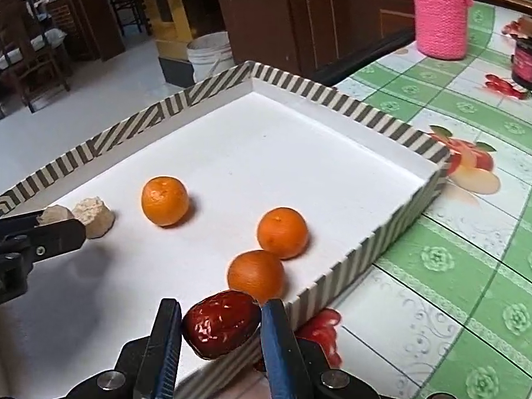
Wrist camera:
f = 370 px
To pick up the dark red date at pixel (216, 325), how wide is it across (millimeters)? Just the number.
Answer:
26
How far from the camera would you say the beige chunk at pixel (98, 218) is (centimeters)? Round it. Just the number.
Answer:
26
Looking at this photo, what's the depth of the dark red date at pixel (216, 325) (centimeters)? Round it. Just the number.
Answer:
12
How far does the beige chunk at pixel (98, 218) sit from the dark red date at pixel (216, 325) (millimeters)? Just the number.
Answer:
167
